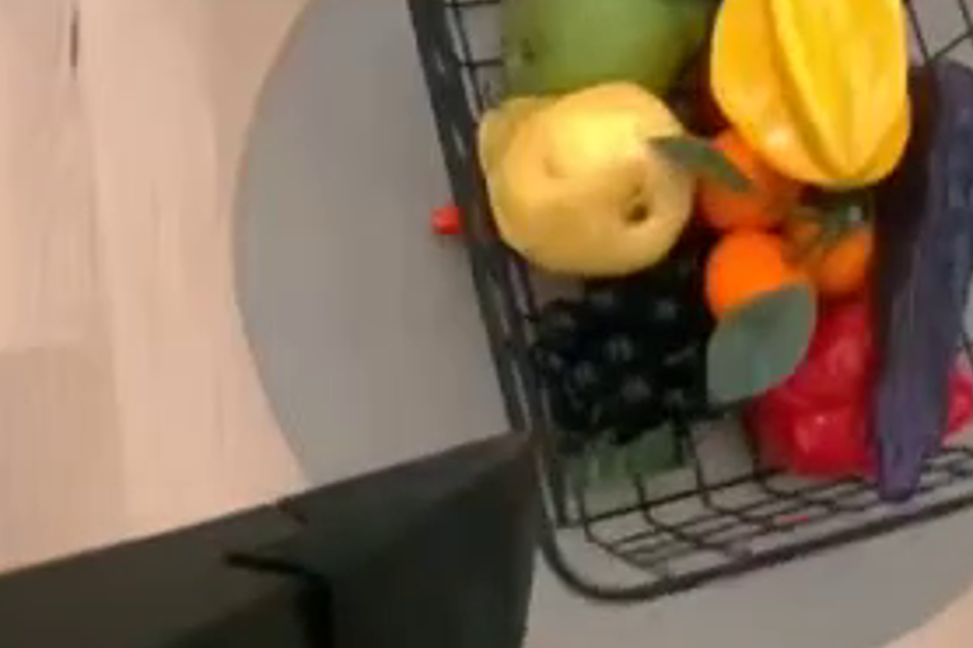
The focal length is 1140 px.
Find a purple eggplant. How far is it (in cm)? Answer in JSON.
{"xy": [932, 274], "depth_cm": 40.7}
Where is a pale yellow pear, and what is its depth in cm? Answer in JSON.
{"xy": [582, 176], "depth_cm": 38.6}
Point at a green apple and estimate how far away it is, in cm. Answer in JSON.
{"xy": [589, 15], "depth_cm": 42.6}
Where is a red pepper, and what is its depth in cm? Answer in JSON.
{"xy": [824, 404], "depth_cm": 42.2}
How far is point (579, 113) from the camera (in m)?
0.391
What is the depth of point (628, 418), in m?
0.421
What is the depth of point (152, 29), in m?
0.468
